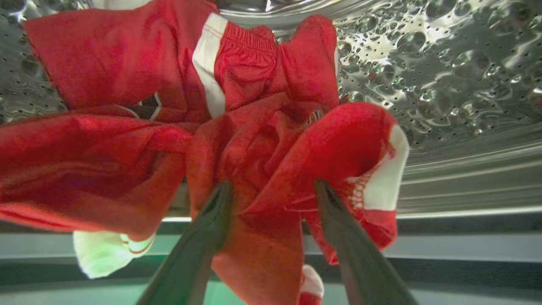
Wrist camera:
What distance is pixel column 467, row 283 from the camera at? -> Depth: 17.5 cm.
